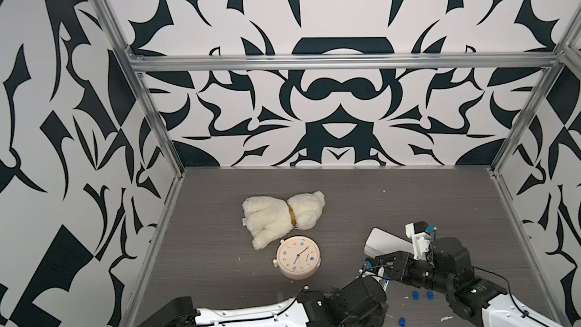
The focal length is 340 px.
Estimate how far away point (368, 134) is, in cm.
116.9
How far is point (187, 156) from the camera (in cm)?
122.5
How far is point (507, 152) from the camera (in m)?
1.190
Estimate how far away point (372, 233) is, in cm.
99.1
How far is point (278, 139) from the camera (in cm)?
117.7
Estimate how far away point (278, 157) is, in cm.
124.0
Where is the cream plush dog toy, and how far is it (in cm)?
(266, 218), 96.4 cm
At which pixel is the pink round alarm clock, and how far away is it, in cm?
(298, 257), 96.9 cm
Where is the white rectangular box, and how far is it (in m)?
(378, 242), 0.988 m
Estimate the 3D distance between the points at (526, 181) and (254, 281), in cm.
93.4
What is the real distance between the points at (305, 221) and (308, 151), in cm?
34.6
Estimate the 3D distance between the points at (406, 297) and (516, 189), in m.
0.584
